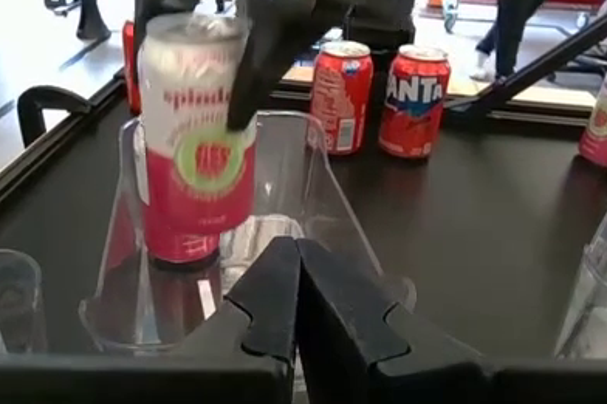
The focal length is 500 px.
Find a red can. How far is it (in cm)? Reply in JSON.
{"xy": [421, 70], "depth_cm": 54.5}
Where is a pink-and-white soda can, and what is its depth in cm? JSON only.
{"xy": [198, 155], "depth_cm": 28.6}
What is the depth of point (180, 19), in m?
0.284
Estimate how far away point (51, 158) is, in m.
0.586
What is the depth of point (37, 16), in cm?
415.9
